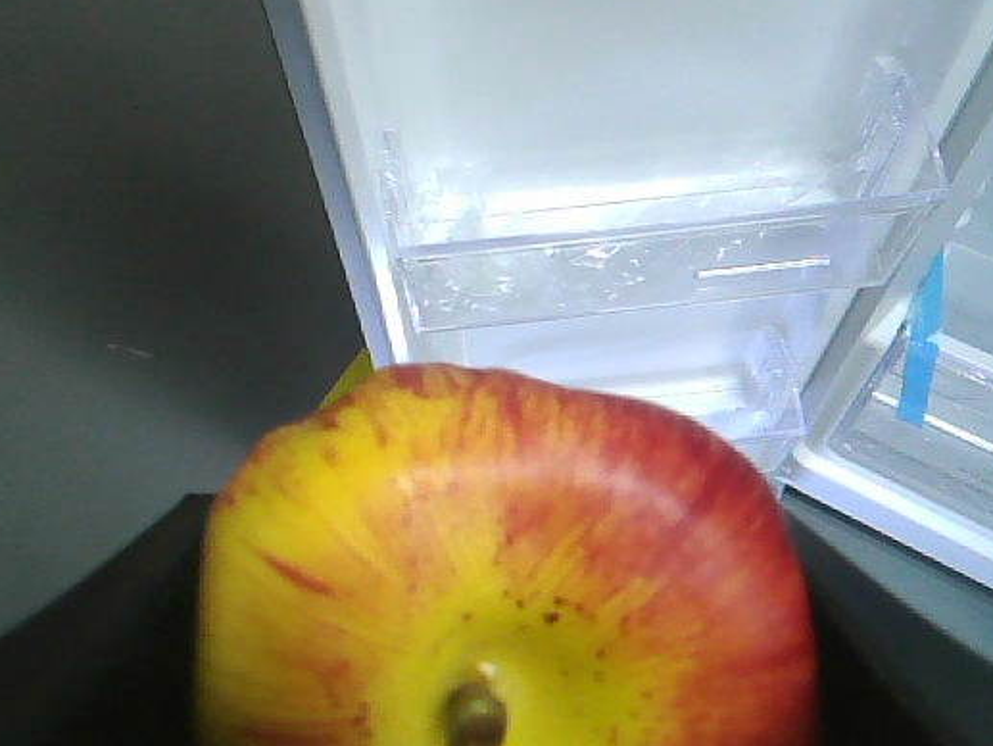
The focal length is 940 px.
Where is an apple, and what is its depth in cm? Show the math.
Position in the image: (502, 596)
Edges: (200, 593), (805, 593)
Size in the image = 805 - 200 = 605 px
Physical size ~ 5.9 cm
Distance from the camera = focal length * physical size / size in the image = 940 * 5.9 / 605 = 9.2 cm
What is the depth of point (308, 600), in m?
0.081
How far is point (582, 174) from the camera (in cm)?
55.4
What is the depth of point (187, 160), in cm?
154.4
